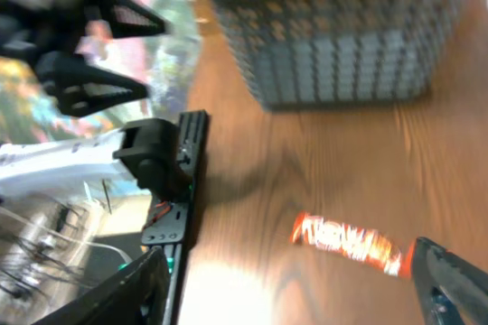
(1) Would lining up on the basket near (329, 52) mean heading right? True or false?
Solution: True.
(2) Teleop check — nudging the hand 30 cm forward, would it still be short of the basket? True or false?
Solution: True.
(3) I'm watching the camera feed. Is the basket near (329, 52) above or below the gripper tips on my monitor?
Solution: Above.
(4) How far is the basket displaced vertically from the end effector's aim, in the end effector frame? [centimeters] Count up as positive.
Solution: 3.5
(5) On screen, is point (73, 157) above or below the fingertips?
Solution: Above.
